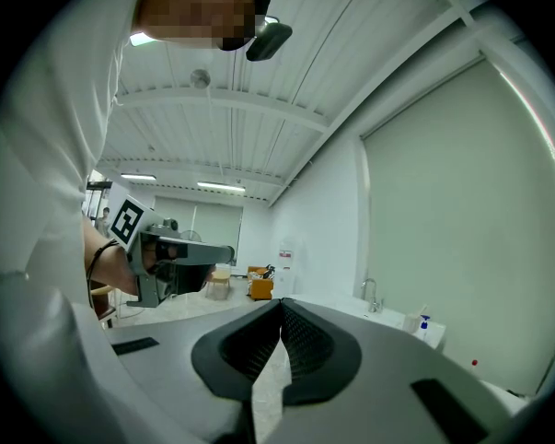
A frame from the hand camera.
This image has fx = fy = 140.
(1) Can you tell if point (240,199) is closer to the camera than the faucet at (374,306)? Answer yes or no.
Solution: no
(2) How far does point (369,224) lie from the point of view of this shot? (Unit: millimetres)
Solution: 1197 mm
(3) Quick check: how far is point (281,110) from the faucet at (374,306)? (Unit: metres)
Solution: 2.128 m
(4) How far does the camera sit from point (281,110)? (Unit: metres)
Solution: 1.389 m
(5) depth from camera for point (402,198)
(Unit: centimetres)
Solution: 88.7 cm
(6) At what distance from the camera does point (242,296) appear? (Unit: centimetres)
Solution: 257.7 cm
